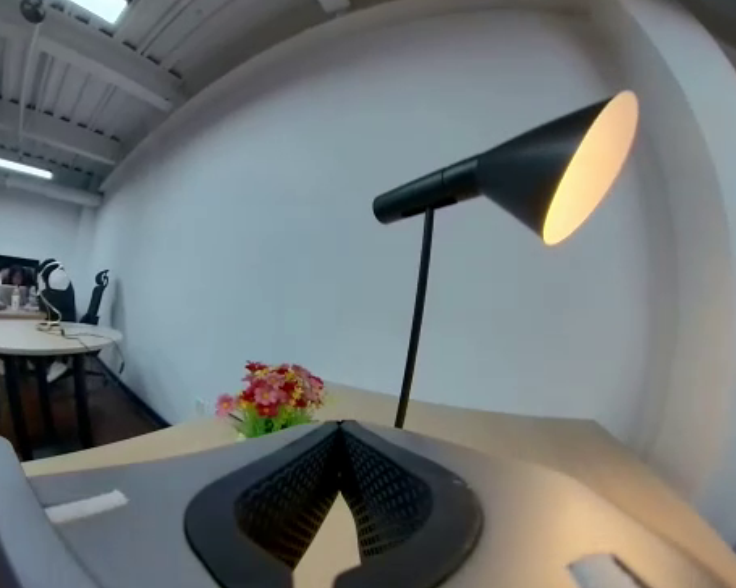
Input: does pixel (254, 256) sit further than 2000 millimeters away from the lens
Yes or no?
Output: no
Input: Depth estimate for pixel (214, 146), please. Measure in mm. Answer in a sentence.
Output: Pixel (214, 146) sits about 1275 millimeters away.
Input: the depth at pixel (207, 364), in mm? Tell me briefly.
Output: Estimated at 1120 millimeters.
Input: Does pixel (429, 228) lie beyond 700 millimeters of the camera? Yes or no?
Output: no
